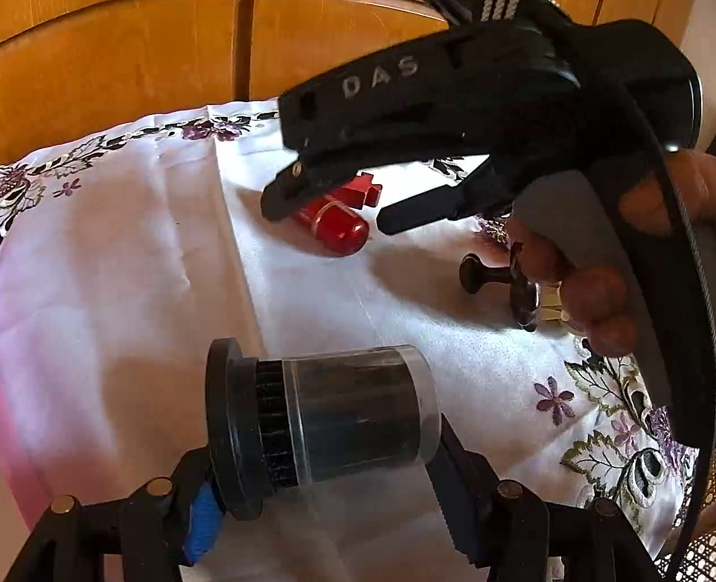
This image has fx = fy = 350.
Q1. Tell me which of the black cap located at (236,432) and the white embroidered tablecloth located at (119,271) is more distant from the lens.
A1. white embroidered tablecloth

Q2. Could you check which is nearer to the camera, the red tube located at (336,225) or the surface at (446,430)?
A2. surface at (446,430)

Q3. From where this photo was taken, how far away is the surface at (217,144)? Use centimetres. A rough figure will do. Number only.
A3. 27

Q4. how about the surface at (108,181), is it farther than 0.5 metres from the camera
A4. No.

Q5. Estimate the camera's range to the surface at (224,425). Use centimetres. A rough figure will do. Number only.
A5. 8

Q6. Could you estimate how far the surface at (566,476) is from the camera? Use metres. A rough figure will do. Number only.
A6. 0.13

